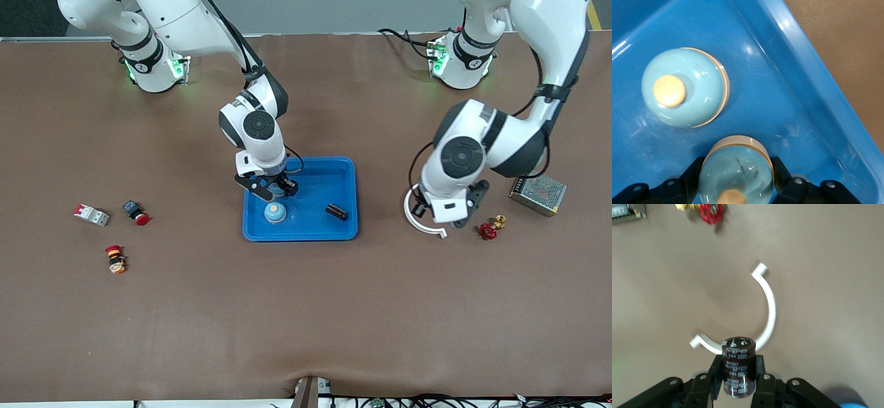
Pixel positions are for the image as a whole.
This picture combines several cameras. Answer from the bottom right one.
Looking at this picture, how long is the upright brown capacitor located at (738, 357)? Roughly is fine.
51 mm

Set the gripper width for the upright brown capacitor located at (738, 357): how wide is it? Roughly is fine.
27 mm

